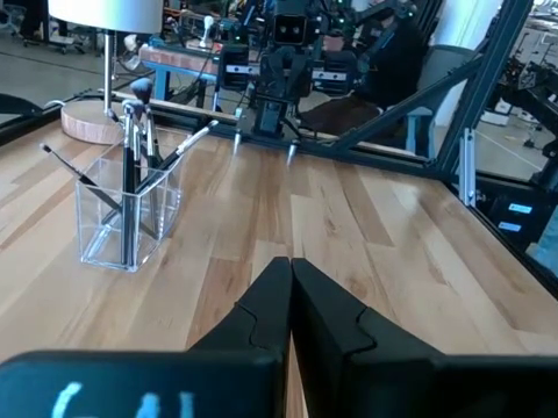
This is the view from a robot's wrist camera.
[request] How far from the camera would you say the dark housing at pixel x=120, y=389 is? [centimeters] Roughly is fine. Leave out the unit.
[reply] 3
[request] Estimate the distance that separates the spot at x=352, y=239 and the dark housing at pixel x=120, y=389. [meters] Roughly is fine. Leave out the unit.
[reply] 0.45
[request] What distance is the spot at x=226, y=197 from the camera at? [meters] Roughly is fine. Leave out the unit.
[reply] 0.50
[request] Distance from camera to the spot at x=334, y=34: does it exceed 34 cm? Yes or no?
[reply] yes
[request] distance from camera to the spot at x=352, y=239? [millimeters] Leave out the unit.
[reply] 475
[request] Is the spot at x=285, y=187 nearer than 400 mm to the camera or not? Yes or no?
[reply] no
